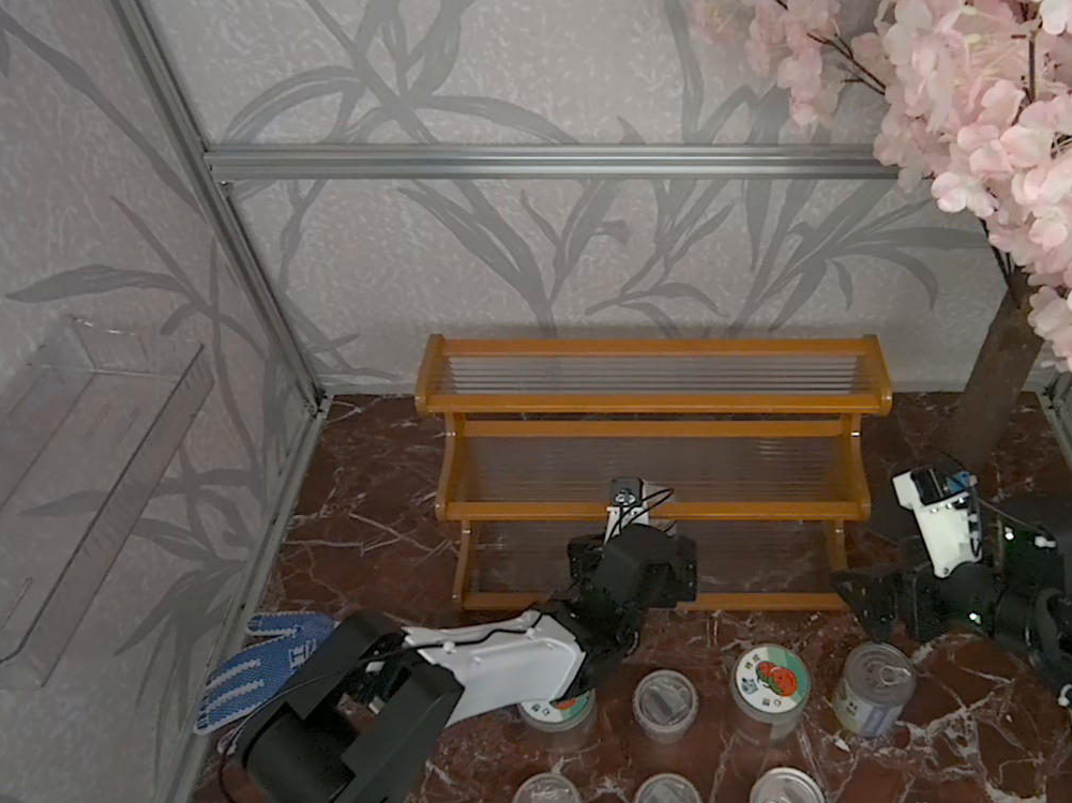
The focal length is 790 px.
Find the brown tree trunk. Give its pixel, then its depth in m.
(981, 422), 0.915 m
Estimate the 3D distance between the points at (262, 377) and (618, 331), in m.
0.525
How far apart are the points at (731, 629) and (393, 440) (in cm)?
57.4
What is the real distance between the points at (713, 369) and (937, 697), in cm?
55.4
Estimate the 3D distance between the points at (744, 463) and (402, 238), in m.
0.572
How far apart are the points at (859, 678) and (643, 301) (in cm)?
60.2
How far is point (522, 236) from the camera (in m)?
1.068
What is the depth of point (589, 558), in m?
0.844
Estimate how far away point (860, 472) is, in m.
0.909
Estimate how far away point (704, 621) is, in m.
0.979
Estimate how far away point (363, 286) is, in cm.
112.4
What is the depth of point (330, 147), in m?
0.956
